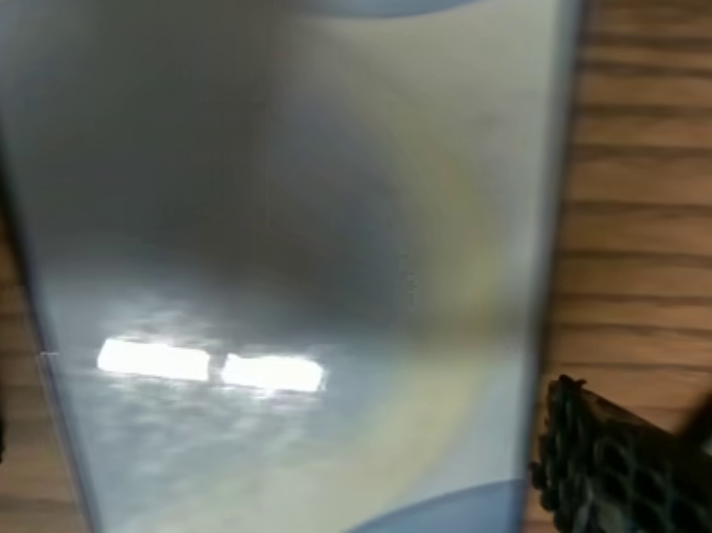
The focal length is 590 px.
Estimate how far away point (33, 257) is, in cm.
8.7
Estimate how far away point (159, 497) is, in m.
0.104
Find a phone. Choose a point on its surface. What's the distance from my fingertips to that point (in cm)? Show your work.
Where the fingertips would meet: at (265, 416), depth: about 9.5 cm
Phone: at (266, 51), depth: about 7.8 cm
Ahead = object depth - fingertip depth = 7.8 - 9.5 = -1.7 cm
Right of the fingertips: about 0.0 cm
Down from the fingertips: about -5.4 cm
Distance = sqrt(ahead^2 + right^2 + down^2) = sqrt((-1.7)^2 + 0.0^2 + (-5.4)^2) = 5.7 cm
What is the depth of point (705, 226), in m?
0.096
